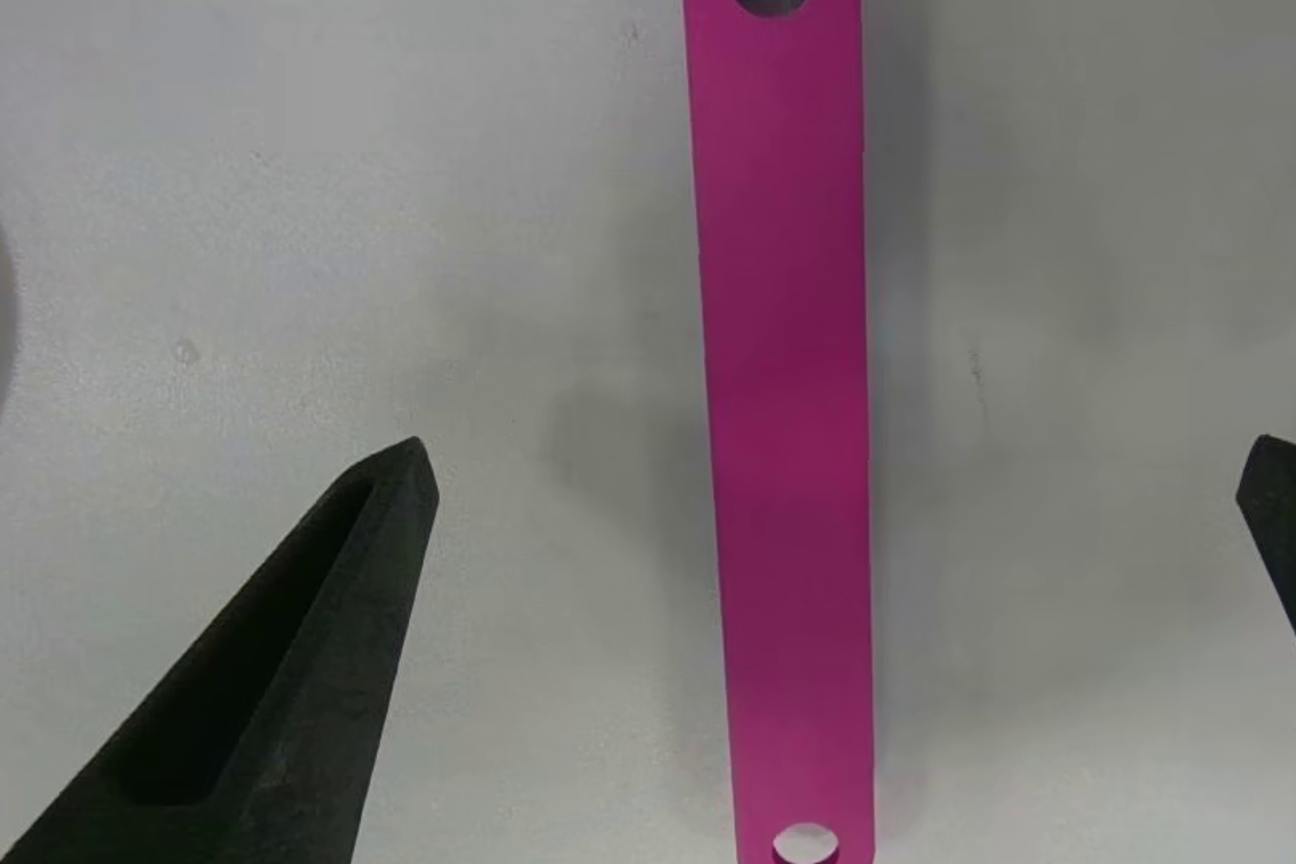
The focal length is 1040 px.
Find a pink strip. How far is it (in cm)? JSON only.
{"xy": [773, 69], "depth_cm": 11.5}
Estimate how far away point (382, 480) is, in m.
0.111
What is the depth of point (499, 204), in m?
0.132
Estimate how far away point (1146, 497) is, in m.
0.144
